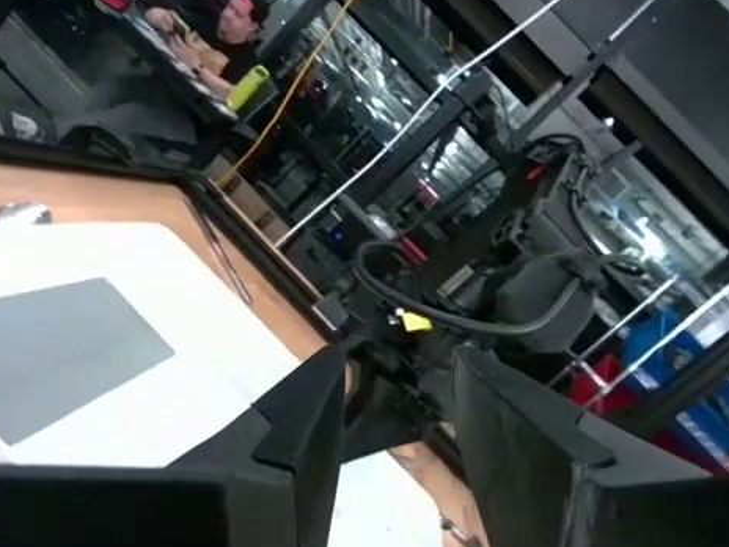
Pick the nearer of the spot at (x=57, y=346) and the spot at (x=88, y=101).
Answer: the spot at (x=57, y=346)
closer one? the spot at (x=725, y=168) / the spot at (x=707, y=236)
Answer: the spot at (x=725, y=168)
Distance from camera to the spot at (x=654, y=294): does it exceed 6 meters? Write 1 for yes and 0 for no.
Answer: 0
If you measured straight from the spot at (x=35, y=80) to the spot at (x=57, y=346) with a ruler, what would you get, in m? A rough figure will do.
Answer: about 3.6 meters
how far is it the spot at (x=316, y=190) to the spot at (x=707, y=236)
Measure in m. A rough figure will do.
Answer: about 2.7 meters
